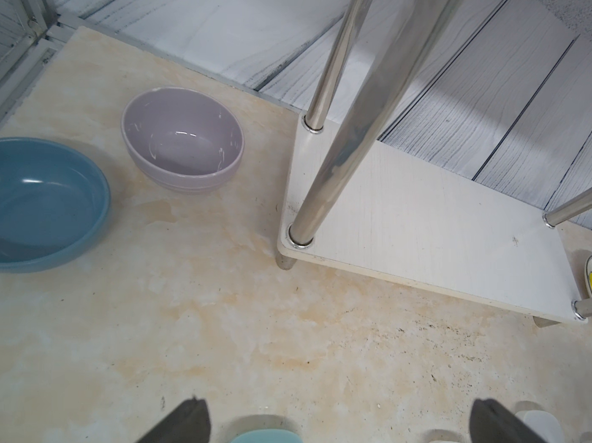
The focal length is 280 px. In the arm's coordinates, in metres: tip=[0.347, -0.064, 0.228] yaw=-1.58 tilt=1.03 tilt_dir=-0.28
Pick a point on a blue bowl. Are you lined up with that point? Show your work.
Blue bowl: at (13, 199)
Going straight down, the gripper lands at: (238, 412)
Error right in the picture: about -0.221 m
Error up in the picture: about 0.157 m
Picture right, in the arm's axes = (cos(yaw), sin(yaw)) = (cos(-1.58), sin(-1.58)) = (-0.009, -1.000)
Picture up, in the arm's axes = (-sin(yaw), cos(yaw)) = (1.000, -0.009)
Move = error right * picture right + error up * picture up = -0.221 * (-0.009, -1.000) + 0.157 * (1.000, -0.009) = (0.159, 0.220) m
New position = tip + move = (0.347, -0.064) + (0.159, 0.220) = (0.506, 0.156) m
Length of the move = sqrt(0.159^2 + 0.220^2) = 0.271 m
Lined up (within 0.02 m)? 0.271 >= 0.02, so no
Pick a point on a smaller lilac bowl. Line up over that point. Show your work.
Smaller lilac bowl: at (182, 132)
Going straight down, the gripper lands at: (238, 412)
Error right in the picture: about -0.108 m
Error up in the picture: about 0.267 m
Picture right, in the arm's axes = (cos(yaw), sin(yaw)) = (cos(-1.58), sin(-1.58)) = (-0.009, -1.000)
Picture up, in the arm's axes = (-sin(yaw), cos(yaw)) = (1.000, -0.009)
Move = error right * picture right + error up * picture up = -0.108 * (-0.009, -1.000) + 0.267 * (1.000, -0.009) = (0.268, 0.106) m
New position = tip + move = (0.347, -0.064) + (0.268, 0.106) = (0.615, 0.042) m
Length of the move = sqrt(0.268^2 + 0.106^2) = 0.288 m
Lined up before moving (within 0.02 m)? 0.288 >= 0.02, so no
